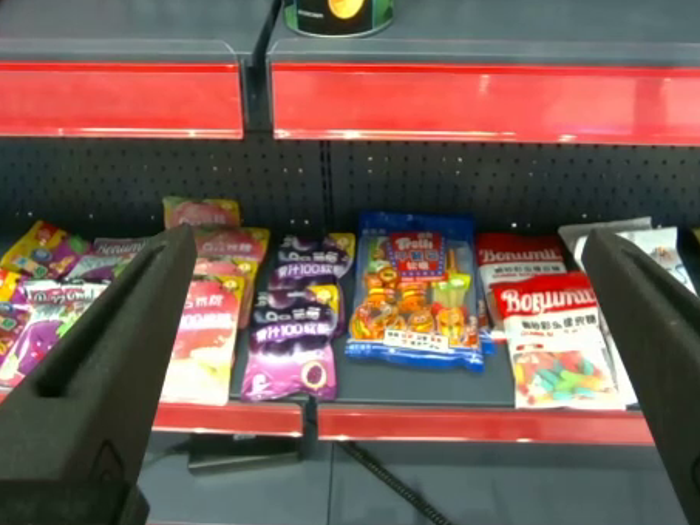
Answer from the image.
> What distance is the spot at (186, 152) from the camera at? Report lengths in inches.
27.4 inches
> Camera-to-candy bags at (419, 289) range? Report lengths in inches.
25.2 inches
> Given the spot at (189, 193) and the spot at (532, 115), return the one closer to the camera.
The spot at (532, 115)
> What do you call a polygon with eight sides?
A polygon with eight sides is called an octagon.
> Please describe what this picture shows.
Two dark gripper fingers reach toward a dark store shelf with red edge strips, where colorful bags of gummy candy are laid out.
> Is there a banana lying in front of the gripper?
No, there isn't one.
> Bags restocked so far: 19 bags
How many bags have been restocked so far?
So far, 19 bags have been restocked.
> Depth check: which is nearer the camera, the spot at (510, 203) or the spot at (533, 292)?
The spot at (533, 292)
